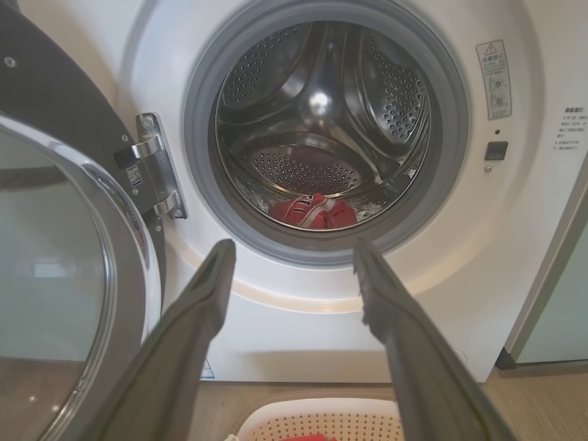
From the camera's point of view, is the spot at column 509, row 32 or the spot at column 542, row 402 farther away?
the spot at column 542, row 402
In three-dimensional space, how far apart are the spot at column 542, row 402 and the spot at column 381, row 241 in centimetres?
47.9 centimetres
distance from camera to the spot at column 579, row 109 in centimetres?
28.1 centimetres
Farther one, the spot at column 68, row 326 or the spot at column 381, row 241?
the spot at column 381, row 241
Find the depth of the spot at column 558, row 101. [centimetres]
27.9 centimetres
